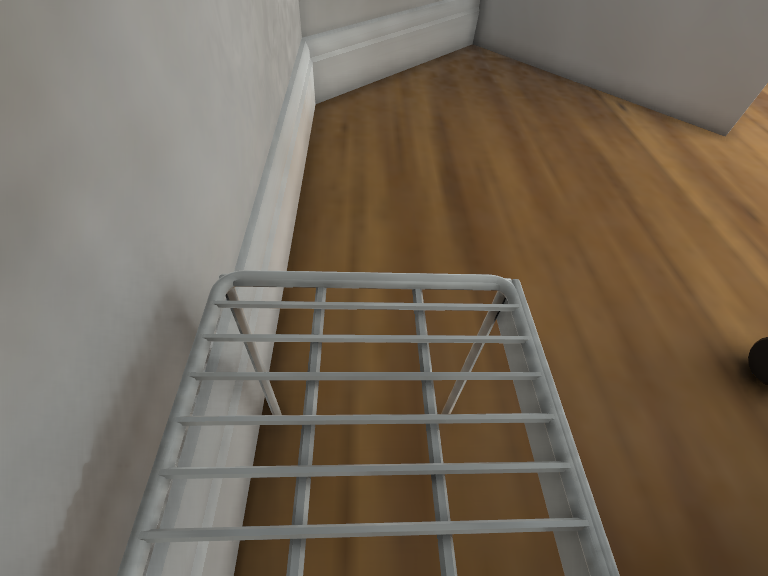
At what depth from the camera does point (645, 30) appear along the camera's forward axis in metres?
0.776

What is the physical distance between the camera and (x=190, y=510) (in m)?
0.222

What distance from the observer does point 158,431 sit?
204 millimetres

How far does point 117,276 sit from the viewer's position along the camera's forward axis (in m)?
0.167

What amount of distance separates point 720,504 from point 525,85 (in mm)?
846

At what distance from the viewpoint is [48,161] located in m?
0.129

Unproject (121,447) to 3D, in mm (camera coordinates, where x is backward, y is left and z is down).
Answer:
(-172, 116, 71)

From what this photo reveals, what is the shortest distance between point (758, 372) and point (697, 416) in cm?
9.8

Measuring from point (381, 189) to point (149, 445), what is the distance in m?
0.476

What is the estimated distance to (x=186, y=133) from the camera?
231 mm

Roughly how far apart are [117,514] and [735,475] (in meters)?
0.479

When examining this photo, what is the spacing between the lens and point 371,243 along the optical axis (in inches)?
20.37

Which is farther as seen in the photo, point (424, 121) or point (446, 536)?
point (424, 121)

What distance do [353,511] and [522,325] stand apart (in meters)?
0.222

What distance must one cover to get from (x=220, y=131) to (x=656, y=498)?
18.45 inches

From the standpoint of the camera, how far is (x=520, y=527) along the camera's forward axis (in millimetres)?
140

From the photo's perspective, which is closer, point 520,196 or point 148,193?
point 148,193

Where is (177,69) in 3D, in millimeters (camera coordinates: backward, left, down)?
(-219, 117, -123)

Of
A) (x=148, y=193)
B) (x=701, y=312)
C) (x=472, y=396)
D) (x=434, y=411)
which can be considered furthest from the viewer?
(x=701, y=312)

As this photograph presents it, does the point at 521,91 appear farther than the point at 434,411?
Yes

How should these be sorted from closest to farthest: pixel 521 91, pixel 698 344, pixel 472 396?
1. pixel 472 396
2. pixel 698 344
3. pixel 521 91

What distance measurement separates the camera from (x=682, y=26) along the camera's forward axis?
736mm

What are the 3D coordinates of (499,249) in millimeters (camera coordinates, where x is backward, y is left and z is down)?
(-525, -157, -52)
